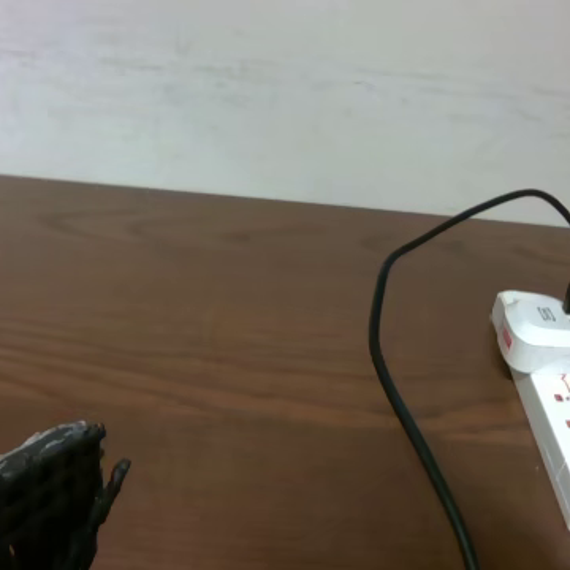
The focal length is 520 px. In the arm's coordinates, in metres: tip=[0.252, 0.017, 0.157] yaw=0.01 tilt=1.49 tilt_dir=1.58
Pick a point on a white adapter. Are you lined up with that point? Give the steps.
White adapter: at (553, 342)
Spot straight below the gripper: below the picture
Error right in the picture ≈ 0.138 m
Error up in the picture ≈ 0.205 m
Picture right, in the arm's axes = (cos(yaw), sin(yaw)) = (cos(0.01), sin(0.01)) = (1.000, 0.010)
Picture up, in the arm's axes = (-sin(yaw), cos(yaw)) = (-0.010, 1.000)
Move = error right × picture right + error up × picture up = 0.138 × (1.000, 0.010) + 0.205 × (-0.010, 1.000) = (0.136, 0.206) m
Target = tip + move = (0.252, 0.017) + (0.136, 0.206) = (0.388, 0.223) m
Distance to move = √(0.136² + 0.206²) = 0.247 m
Lined up (within 0.02 m)? 0.247 ≥ 0.02, so no
